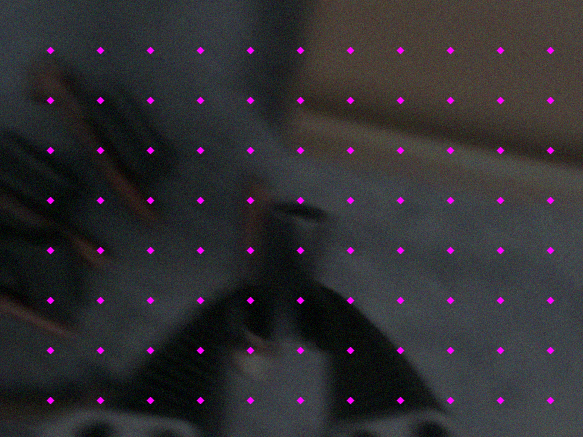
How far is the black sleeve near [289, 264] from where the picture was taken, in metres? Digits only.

0.112

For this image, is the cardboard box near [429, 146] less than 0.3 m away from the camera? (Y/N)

Y.

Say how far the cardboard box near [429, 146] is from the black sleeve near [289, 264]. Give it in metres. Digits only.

0.051

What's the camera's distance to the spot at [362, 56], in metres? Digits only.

0.166

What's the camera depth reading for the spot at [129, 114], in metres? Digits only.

0.156

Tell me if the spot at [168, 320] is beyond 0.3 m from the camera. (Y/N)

N.

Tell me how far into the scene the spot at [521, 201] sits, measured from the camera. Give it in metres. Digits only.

0.167

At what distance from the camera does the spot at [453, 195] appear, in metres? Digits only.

0.166

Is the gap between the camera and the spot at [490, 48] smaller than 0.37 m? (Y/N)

Y.

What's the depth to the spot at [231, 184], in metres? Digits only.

0.166

